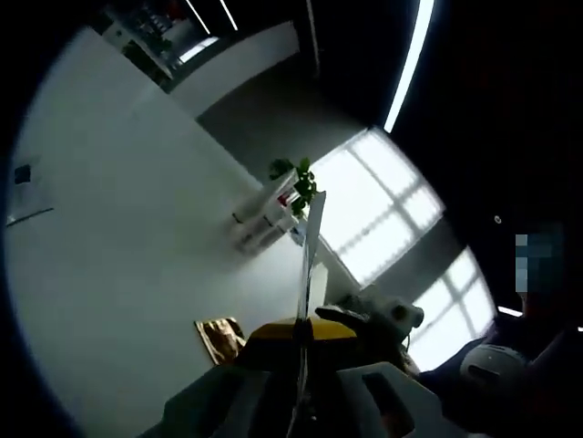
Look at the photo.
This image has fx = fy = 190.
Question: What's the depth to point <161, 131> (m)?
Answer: 0.34

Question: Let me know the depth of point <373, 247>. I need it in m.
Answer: 2.38

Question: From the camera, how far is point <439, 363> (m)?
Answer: 1.94

